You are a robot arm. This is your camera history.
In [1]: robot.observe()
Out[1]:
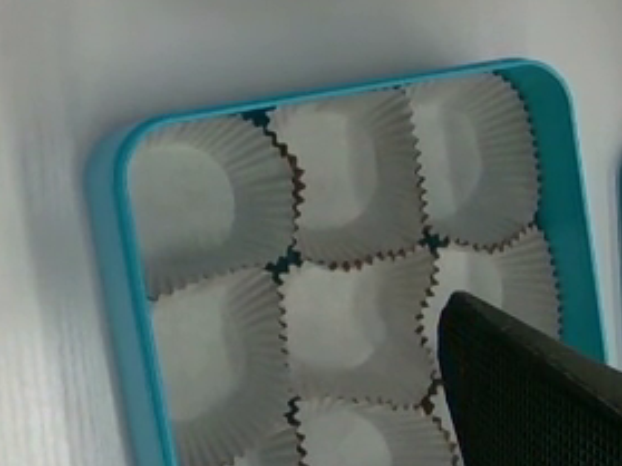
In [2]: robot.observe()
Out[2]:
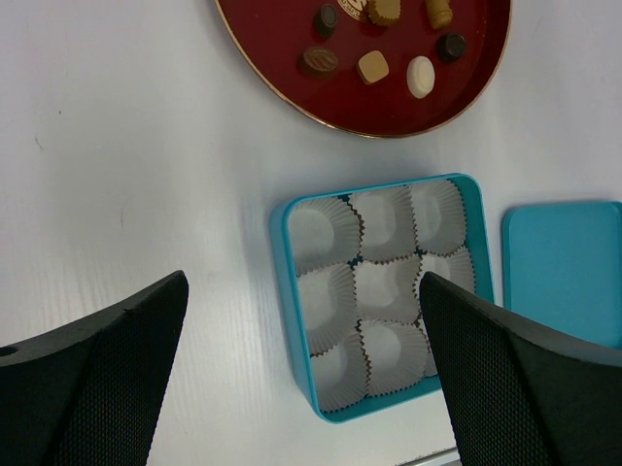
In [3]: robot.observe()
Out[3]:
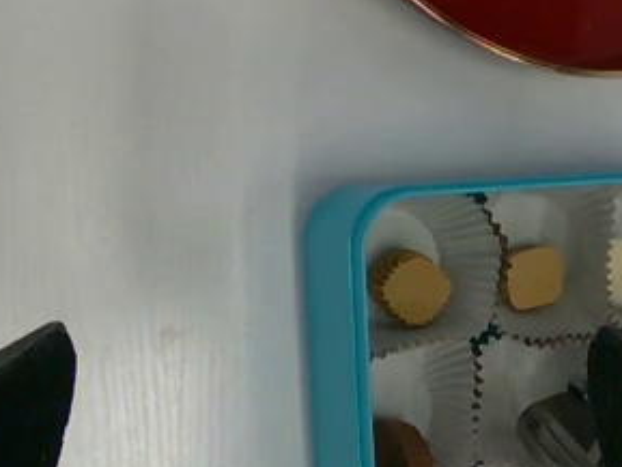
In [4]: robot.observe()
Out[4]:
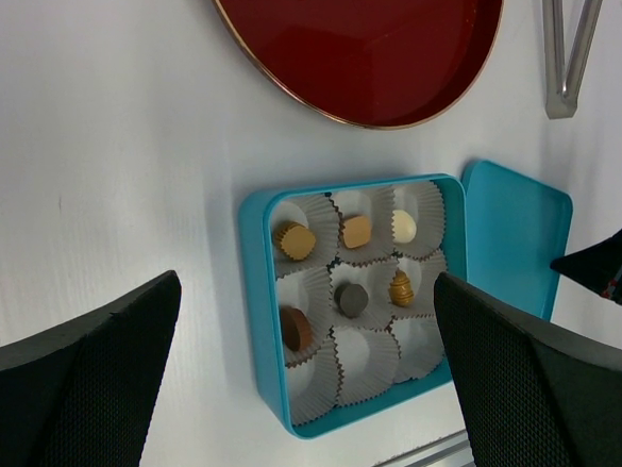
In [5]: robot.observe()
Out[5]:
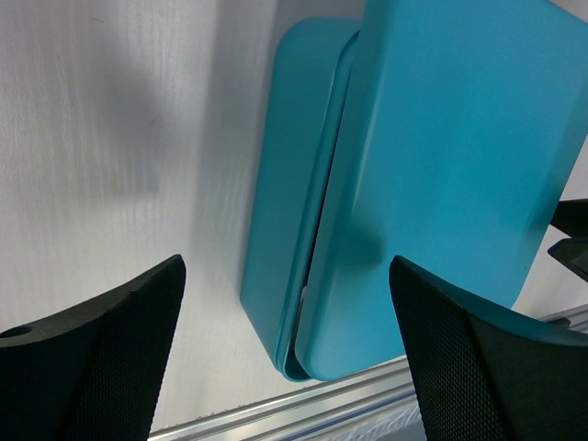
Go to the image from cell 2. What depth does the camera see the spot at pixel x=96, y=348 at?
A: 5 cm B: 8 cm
B
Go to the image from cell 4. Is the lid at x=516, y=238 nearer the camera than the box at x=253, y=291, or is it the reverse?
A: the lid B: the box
B
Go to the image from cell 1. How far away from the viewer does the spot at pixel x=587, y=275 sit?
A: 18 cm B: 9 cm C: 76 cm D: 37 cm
D
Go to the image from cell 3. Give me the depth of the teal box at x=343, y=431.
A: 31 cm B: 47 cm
A
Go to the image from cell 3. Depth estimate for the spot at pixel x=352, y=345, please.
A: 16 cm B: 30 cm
B
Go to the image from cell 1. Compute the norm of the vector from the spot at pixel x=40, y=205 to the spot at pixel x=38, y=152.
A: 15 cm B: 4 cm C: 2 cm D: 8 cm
C
